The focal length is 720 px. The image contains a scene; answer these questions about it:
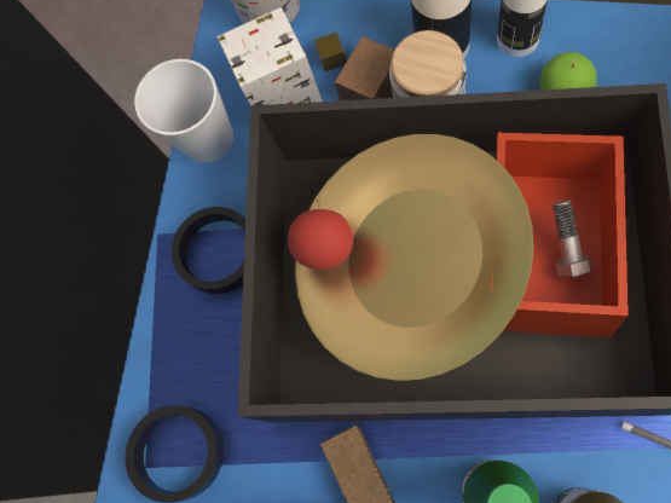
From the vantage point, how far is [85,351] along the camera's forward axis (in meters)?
1.329

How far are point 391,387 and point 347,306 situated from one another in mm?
105

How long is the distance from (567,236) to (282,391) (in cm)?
33.0

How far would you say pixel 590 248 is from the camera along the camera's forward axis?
0.716 m

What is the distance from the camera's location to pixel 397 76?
72.6cm

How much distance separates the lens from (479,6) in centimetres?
84.8

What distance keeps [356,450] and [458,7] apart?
45.6cm

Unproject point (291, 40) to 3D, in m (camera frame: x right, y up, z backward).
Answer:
(-0.044, 0.217, -0.749)

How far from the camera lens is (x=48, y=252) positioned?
1.190m

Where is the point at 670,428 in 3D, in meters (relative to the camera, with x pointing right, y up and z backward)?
(0.330, -0.175, -0.688)

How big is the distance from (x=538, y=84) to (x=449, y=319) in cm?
32.4

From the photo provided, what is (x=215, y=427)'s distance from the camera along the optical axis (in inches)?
29.60

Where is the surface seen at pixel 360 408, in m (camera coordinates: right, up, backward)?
(0.022, -0.135, -0.623)

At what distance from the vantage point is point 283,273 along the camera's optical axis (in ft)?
2.596

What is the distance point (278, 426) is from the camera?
0.750 m

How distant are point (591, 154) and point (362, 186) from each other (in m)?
0.229

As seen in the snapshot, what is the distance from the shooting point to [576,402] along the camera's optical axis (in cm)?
59.6
